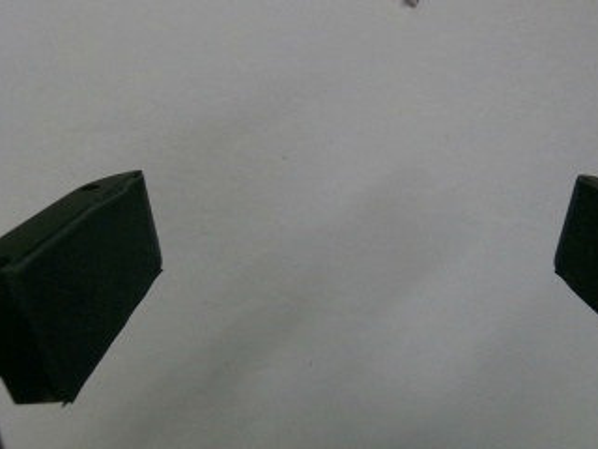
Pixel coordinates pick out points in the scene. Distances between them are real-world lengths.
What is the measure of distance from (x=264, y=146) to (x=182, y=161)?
3.6cm

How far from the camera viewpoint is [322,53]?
208mm

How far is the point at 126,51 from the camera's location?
20.2 cm

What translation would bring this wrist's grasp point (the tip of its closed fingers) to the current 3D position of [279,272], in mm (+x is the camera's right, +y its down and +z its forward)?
(-22, 23, 54)

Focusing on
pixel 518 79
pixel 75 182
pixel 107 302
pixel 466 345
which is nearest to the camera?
pixel 107 302

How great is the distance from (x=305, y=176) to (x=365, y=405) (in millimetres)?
95

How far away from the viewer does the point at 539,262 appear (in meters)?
0.17

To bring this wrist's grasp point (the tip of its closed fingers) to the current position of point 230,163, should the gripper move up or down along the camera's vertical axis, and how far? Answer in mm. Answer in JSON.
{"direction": "up", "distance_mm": 22}

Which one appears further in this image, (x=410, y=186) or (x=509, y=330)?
(x=410, y=186)

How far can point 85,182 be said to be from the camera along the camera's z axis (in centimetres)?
17.3

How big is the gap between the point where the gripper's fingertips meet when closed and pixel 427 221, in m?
0.08

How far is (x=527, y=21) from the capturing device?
0.23 metres

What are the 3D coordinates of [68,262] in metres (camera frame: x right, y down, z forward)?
(-0.036, 0.006, 0.067)

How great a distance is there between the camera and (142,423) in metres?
0.14

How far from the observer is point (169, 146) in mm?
182

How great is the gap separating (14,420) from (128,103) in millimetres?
129

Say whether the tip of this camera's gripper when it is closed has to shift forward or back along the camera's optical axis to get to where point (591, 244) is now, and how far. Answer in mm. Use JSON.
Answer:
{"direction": "back", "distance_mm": 30}

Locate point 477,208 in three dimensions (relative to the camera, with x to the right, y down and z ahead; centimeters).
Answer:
(8.0, -0.7, 17.6)

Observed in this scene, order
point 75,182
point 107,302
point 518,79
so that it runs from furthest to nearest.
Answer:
point 518,79 > point 75,182 > point 107,302

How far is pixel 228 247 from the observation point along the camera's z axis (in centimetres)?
16.4

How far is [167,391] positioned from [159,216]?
0.219 feet

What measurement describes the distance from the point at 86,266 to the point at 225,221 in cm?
9.8

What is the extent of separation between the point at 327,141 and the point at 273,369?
101 millimetres

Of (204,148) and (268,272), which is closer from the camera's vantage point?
(268,272)

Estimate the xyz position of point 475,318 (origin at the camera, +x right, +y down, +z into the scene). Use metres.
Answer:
(0.071, 0.038, 0.156)

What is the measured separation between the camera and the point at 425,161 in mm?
185

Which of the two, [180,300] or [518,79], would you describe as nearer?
[180,300]
